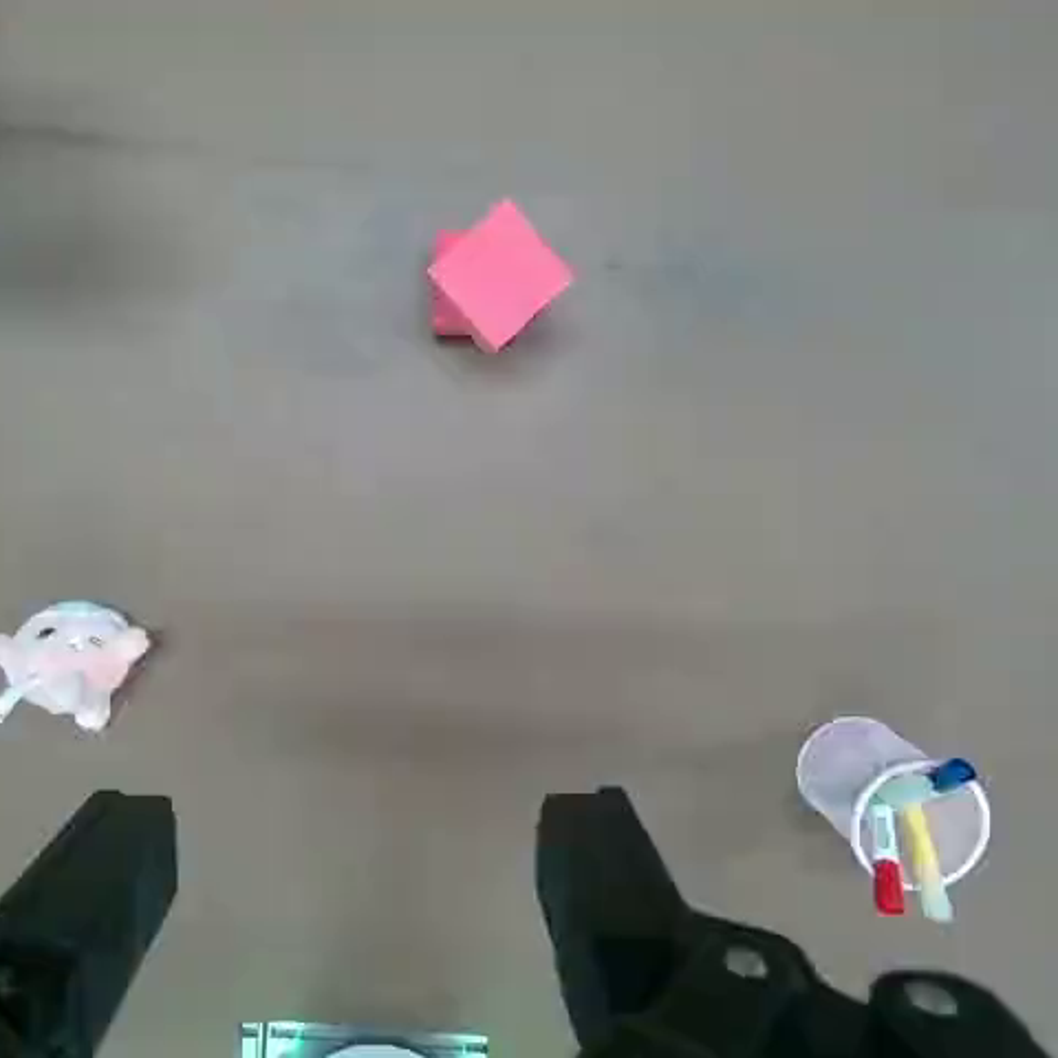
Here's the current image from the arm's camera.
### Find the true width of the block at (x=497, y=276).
Something like 6.1 cm.

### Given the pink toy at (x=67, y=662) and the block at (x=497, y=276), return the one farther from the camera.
That would be the pink toy.

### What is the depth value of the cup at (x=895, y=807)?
That's 53.7 cm.

